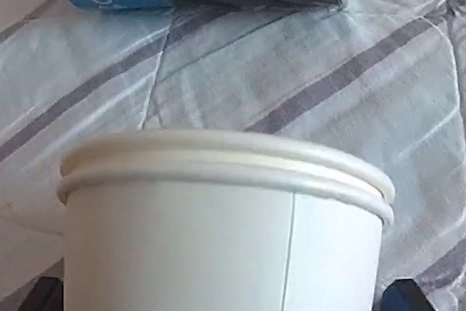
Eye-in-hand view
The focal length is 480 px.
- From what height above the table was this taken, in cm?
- The camera is at 13.1 cm.
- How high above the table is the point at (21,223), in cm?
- It's 0.0 cm up.
